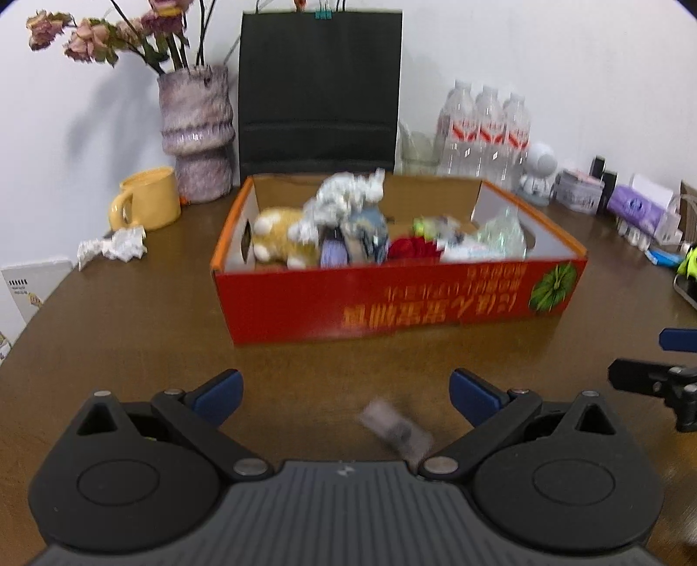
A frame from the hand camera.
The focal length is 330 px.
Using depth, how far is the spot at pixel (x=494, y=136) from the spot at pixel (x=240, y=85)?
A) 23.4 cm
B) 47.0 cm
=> B
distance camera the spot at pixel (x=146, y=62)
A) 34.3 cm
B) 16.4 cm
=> A
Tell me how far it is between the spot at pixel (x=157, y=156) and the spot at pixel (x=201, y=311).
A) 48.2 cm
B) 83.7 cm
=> A
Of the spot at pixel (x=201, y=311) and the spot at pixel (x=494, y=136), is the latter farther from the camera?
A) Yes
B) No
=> A
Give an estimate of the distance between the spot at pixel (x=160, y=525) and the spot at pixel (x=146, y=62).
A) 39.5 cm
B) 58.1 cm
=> B
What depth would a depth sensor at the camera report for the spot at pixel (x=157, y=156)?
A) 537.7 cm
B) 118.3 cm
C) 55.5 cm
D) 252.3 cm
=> C
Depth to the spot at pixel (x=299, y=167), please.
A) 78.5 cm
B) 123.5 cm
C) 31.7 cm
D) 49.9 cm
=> D
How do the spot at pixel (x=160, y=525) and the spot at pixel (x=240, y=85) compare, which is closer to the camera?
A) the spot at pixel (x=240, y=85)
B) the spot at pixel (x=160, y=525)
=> B
